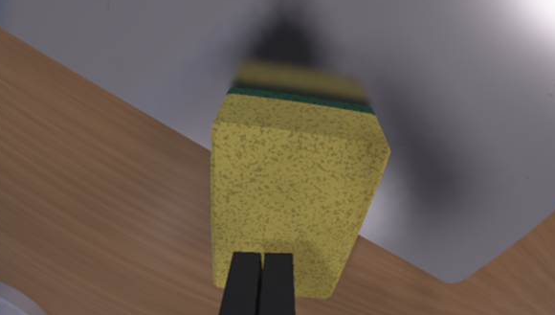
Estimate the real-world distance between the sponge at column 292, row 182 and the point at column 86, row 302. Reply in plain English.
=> Straight-line distance, the sponge at column 292, row 182 to the point at column 86, row 302: 26 centimetres.
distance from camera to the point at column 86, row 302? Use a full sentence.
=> The point at column 86, row 302 lies at roughly 25 centimetres from the camera.
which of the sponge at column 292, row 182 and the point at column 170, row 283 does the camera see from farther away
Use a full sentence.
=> Of the sponge at column 292, row 182 and the point at column 170, row 283, the more distant from the viewpoint is the point at column 170, row 283.
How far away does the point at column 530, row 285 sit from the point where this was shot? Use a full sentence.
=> The z-distance from the camera to the point at column 530, row 285 is 22 centimetres.
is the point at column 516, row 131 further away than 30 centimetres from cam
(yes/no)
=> No
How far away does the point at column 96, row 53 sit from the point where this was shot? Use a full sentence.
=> The camera's distance to the point at column 96, row 53 comes out to 13 centimetres.
